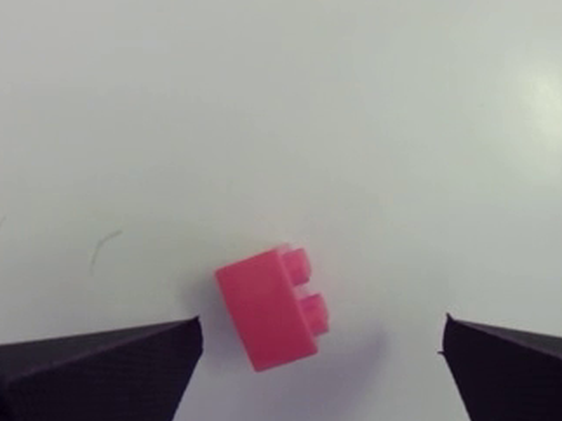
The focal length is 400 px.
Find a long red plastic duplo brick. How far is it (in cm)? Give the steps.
Position in the image: (281, 317)
Edges: (257, 256), (295, 358)
Apparent span = √((295 - 257)² + (358 - 256)²) = 109 px
True span ≈ 3.0 cm
Depth = focal length × true span / apparent span = 400 × 3.0 / 109 = 11.0 cm
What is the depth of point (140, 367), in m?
0.077
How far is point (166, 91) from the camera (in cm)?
13.6
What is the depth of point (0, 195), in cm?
13.9
